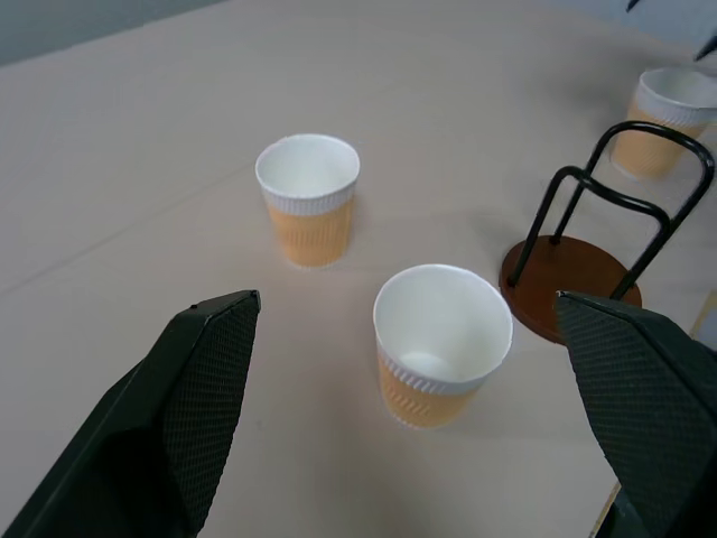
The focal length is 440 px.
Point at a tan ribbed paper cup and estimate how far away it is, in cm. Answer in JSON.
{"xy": [441, 319], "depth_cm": 26.8}
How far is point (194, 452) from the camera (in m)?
0.068
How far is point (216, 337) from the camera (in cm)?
7.7
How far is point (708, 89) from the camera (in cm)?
40.4
